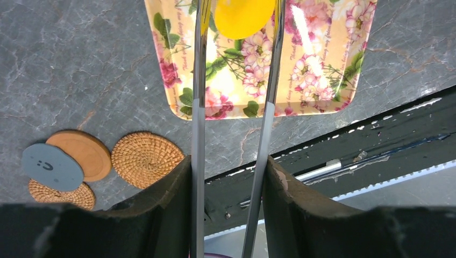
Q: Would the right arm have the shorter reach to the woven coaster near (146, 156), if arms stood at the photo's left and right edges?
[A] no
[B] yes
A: [A] no
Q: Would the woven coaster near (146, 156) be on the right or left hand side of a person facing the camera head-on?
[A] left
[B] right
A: [B] right
